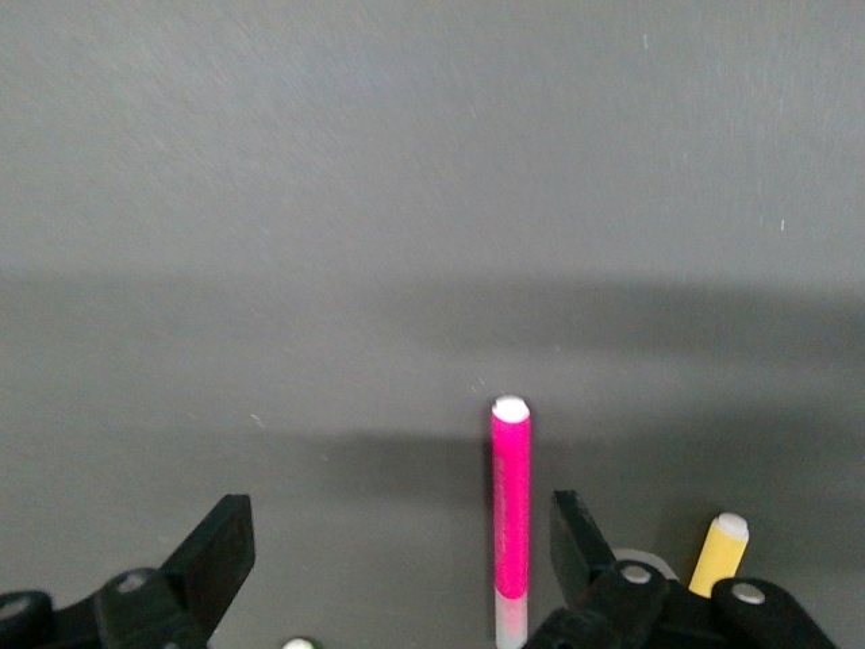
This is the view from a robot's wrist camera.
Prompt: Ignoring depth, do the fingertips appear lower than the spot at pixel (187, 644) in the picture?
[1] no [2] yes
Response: 1

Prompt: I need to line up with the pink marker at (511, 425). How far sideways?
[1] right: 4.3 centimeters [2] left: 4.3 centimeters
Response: 1

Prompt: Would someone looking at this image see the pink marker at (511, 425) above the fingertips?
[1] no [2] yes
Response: 2

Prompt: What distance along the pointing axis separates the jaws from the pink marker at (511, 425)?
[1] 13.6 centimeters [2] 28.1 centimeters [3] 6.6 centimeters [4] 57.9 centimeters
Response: 3

